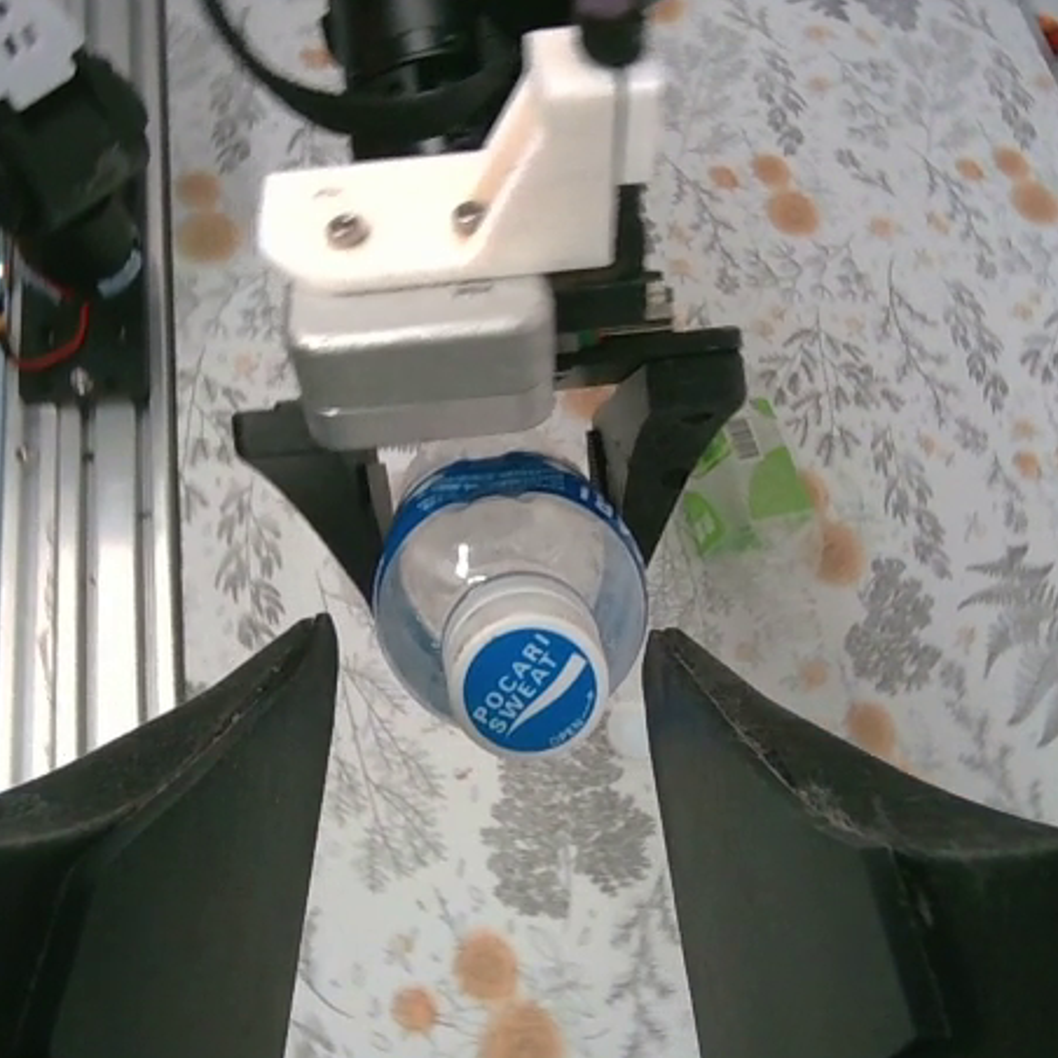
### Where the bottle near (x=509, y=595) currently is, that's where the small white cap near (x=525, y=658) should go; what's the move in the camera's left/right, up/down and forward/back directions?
0.1 in to the left, then 0.4 in up, then 0.4 in forward.

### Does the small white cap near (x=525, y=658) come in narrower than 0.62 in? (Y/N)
N.

